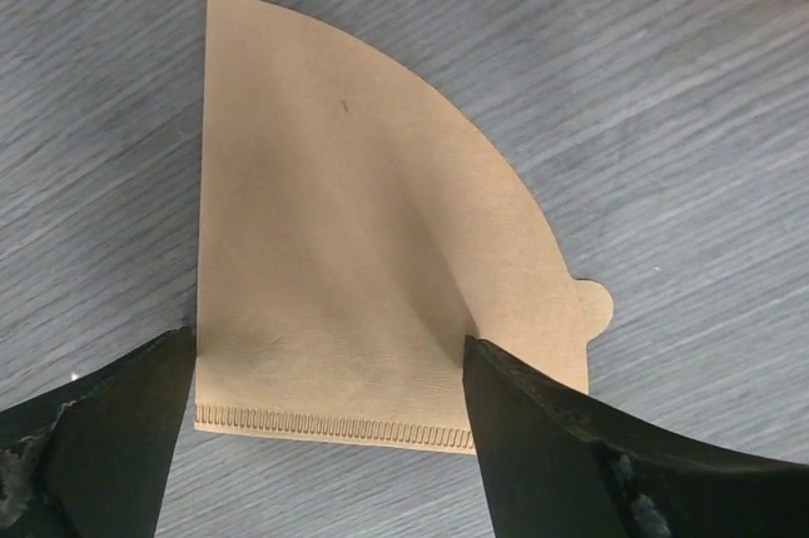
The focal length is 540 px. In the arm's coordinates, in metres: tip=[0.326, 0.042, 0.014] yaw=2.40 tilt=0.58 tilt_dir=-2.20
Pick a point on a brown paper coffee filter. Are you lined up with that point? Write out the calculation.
Brown paper coffee filter: pixel (378, 248)
Going straight down, the gripper lands at: (326, 344)
Offset right in the picture ≈ 0.014 m
Offset up in the picture ≈ 0.028 m
Picture right, in the arm's axes = (cos(yaw), sin(yaw)) = (cos(2.40), sin(2.40)) = (-0.737, 0.675)
Picture up, in the arm's axes = (-sin(yaw), cos(yaw)) = (-0.675, -0.737)
Move = offset right · picture right + offset up · picture up = 0.014 · (-0.737, 0.675) + 0.028 · (-0.675, -0.737) = (-0.029, -0.011) m
New position = tip + move = (0.326, 0.042) + (-0.029, -0.011) = (0.297, 0.031) m
Length of the move = √((-0.029)² + (-0.011)²) = 0.031 m
Lined up (within 0.02 m)? 0.031 ≥ 0.02, so no
